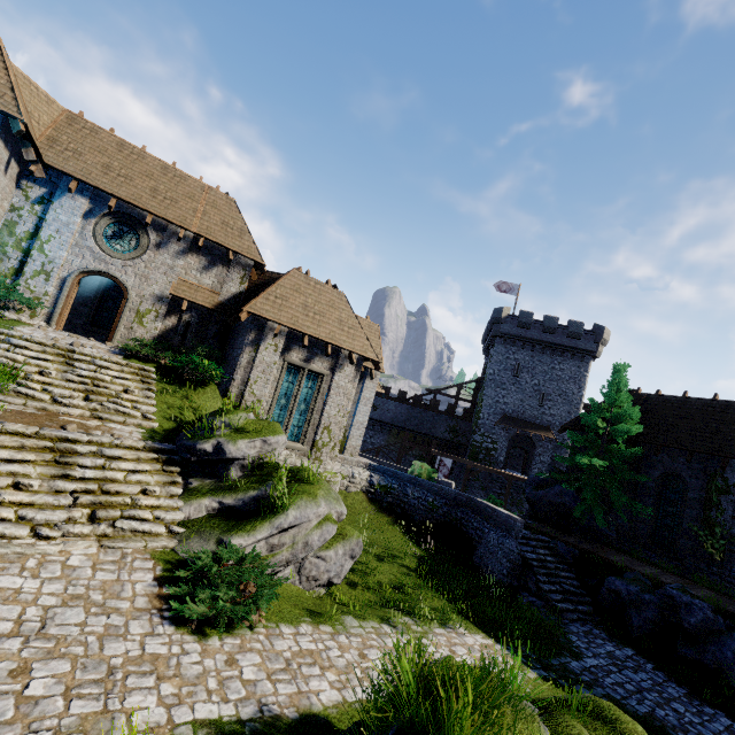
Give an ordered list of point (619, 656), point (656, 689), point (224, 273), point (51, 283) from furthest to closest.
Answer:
point (224, 273) > point (51, 283) > point (619, 656) > point (656, 689)

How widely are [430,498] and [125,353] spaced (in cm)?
1547

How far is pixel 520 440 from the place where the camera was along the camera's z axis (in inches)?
1545

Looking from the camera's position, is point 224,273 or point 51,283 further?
point 224,273

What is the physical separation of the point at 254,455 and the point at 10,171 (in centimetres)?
1346

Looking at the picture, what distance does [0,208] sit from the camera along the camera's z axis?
13234 mm

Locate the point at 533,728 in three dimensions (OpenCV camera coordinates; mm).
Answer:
(2103, 4576, 4656)

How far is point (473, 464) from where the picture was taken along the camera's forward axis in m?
36.2

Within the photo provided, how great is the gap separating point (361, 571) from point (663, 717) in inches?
332

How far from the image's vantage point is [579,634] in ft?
40.7

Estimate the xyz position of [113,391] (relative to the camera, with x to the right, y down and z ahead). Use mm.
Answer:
(-8193, 758, 11836)

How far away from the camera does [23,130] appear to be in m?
11.2

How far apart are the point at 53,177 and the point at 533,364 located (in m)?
40.0

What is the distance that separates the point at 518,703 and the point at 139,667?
5.31 metres

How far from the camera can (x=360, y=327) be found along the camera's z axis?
19.2 meters

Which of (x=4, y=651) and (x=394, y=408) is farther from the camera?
(x=394, y=408)

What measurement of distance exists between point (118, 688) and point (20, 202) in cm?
1699

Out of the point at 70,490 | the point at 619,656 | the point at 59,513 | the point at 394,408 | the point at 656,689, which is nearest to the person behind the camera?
the point at 59,513

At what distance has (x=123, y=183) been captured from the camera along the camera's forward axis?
15602 mm

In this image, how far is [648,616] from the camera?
13.0 metres

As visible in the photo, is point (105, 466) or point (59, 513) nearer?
point (59, 513)

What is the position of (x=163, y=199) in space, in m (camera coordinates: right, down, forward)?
(-9.14, -7.55, 16.48)

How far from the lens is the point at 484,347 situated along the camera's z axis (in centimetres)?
5041
